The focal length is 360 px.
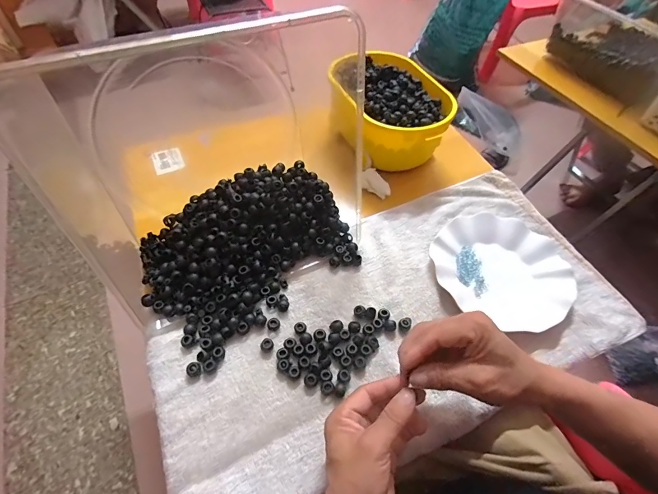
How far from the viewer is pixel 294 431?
37.7 centimetres

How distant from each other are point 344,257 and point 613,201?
4.473 ft

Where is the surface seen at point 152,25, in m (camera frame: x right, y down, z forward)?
(-0.792, -0.992, 1.602)

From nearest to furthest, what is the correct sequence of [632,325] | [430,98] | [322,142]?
[632,325] < [430,98] < [322,142]

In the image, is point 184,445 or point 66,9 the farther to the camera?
point 66,9

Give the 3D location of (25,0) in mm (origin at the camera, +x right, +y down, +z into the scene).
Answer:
(-1215, -989, 1430)

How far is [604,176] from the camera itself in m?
1.323

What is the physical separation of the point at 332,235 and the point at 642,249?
147.0 cm

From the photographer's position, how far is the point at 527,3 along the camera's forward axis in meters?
1.577

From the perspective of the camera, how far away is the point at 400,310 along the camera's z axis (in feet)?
1.524

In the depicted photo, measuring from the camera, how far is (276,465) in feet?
1.179

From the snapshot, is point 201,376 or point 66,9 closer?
point 201,376

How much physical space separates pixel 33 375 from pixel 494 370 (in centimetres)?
105.7

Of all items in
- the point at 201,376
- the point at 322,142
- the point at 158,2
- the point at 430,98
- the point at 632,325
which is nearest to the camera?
the point at 201,376

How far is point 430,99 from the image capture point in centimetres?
59.8

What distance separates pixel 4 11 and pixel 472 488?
2.114 m

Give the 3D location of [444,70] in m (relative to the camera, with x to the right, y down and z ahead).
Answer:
(0.532, -0.810, 1.639)

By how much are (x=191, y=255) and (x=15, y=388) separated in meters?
0.775

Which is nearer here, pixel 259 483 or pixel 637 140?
pixel 259 483

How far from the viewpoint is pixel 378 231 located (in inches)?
21.09

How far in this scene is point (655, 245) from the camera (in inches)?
52.02

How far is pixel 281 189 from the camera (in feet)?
1.613

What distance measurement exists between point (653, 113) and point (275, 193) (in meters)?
0.781
